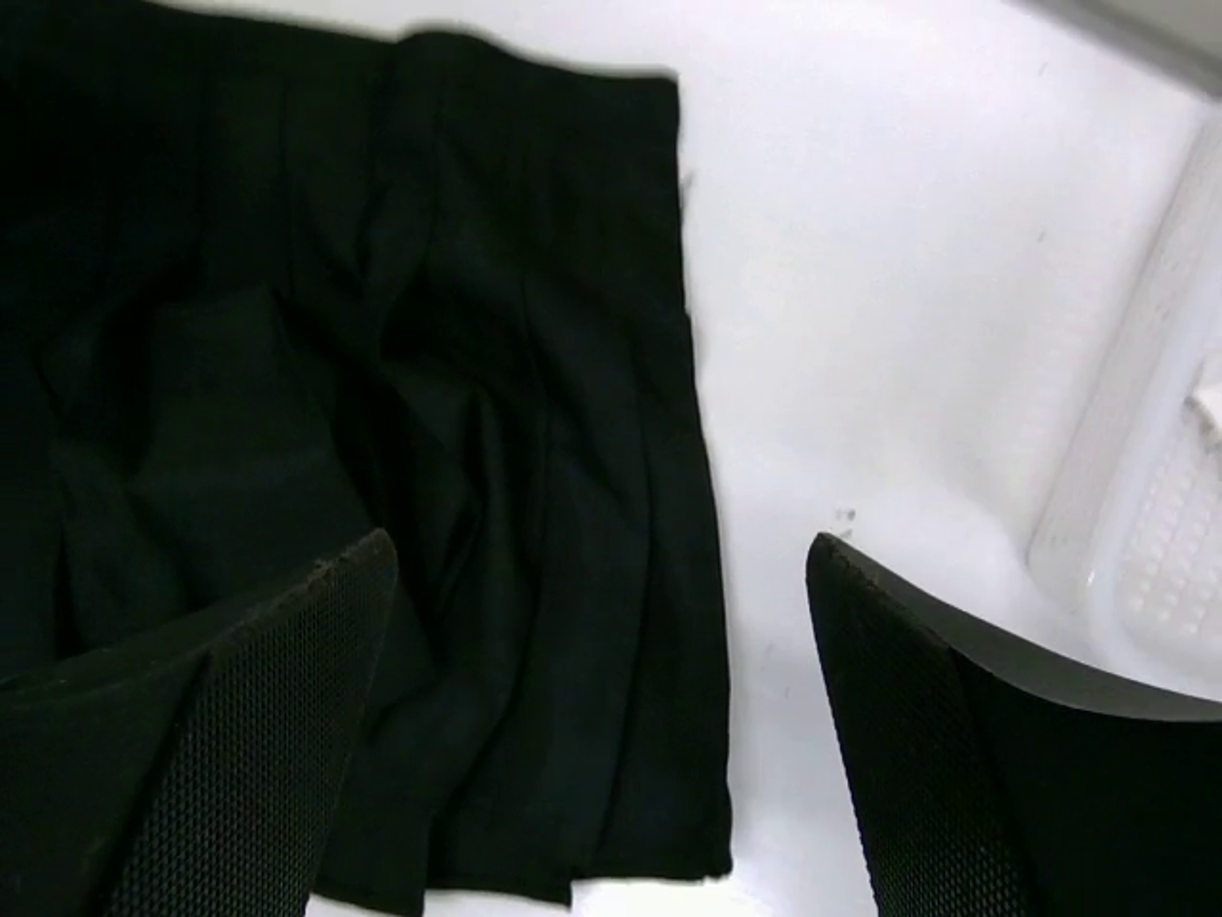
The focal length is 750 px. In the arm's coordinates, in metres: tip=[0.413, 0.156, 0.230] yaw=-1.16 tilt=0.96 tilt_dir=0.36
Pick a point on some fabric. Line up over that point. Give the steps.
Fabric: pixel (337, 287)
Where the gripper would land: (590, 533)
Error right in the picture ≈ -0.119 m
Error up in the picture ≈ 0.115 m
Picture right, in the arm's axes = (cos(yaw), sin(yaw)) = (cos(-1.16), sin(-1.16)) = (0.399, -0.917)
Picture up, in the arm's axes = (-sin(yaw), cos(yaw)) = (0.917, 0.399)
Move = error right · picture right + error up · picture up = -0.119 · (0.399, -0.917) + 0.115 · (0.917, 0.399) = (0.058, 0.155) m
Target = tip + move = (0.413, 0.156) + (0.058, 0.155) = (0.471, 0.311) m
Length of the move = √(0.058² + 0.155²) = 0.165 m
Lined up to begin with (within 0.02 m)? 0.165 ≥ 0.02, so no
